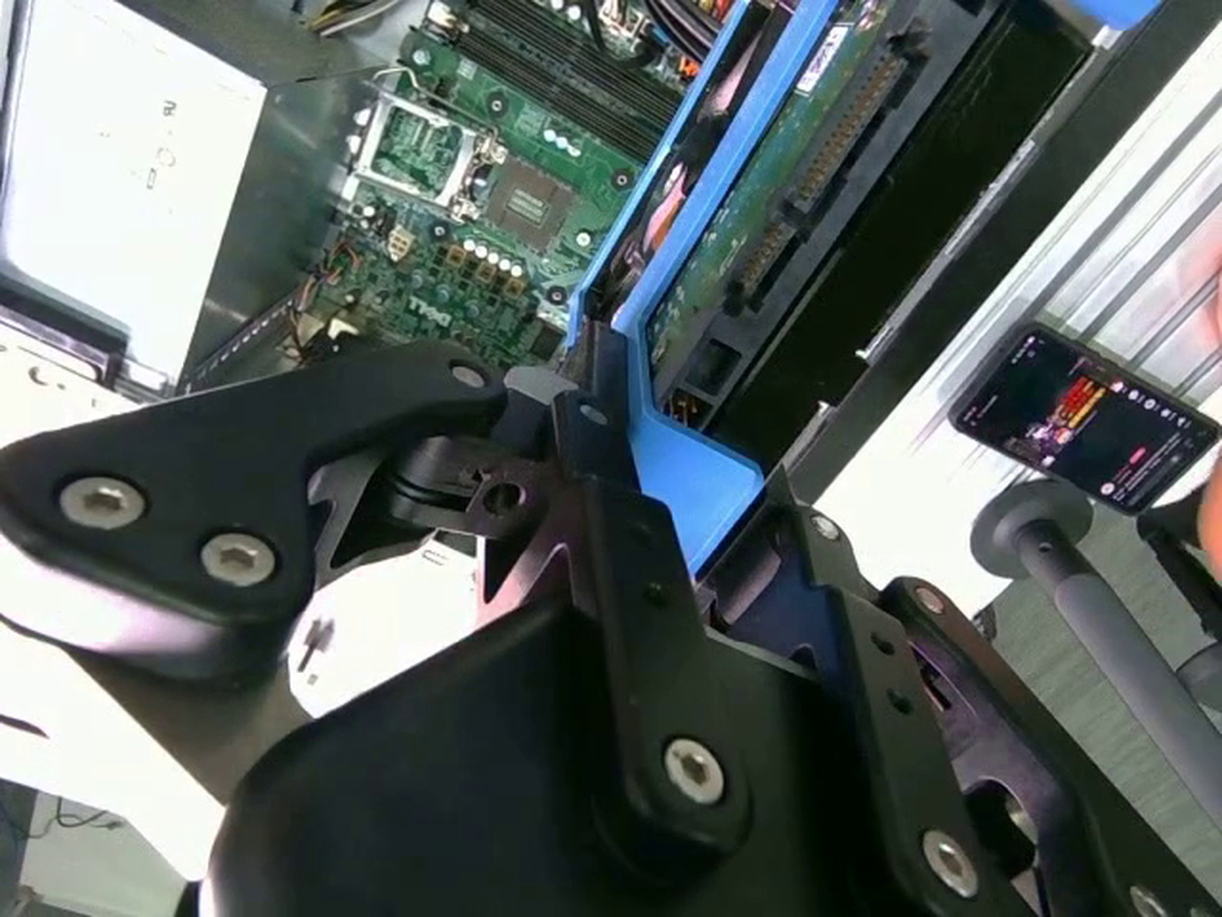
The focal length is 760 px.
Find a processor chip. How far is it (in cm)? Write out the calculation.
Location: (527, 201)
Edge pixels: (495, 185), (563, 225)
Span in pixels = sqrt((563 - 495)^2 + (225 - 185)^2) = 79 px
Actual span: about 4.2 cm
Depth = focal length * actual span / span in pixels = 760 * 4.2 / 79 = 40.4 cm
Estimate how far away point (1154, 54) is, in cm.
23.5
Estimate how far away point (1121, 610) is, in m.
0.455
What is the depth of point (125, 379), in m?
0.315
